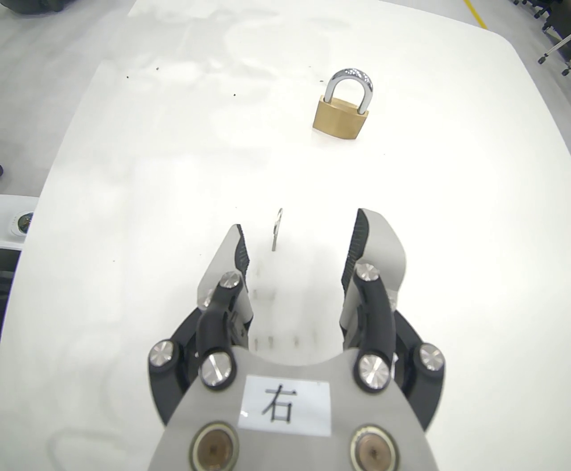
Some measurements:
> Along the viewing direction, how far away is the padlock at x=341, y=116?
about 19.1 centimetres
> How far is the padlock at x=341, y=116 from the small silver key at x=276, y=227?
about 11.8 centimetres
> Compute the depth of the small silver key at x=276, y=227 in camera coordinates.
about 17.1 centimetres
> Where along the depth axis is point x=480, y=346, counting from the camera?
about 15.3 centimetres
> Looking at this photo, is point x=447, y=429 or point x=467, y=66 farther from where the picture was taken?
point x=467, y=66
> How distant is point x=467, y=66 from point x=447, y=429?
about 41.2 centimetres
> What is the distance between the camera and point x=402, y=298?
about 16.1 centimetres
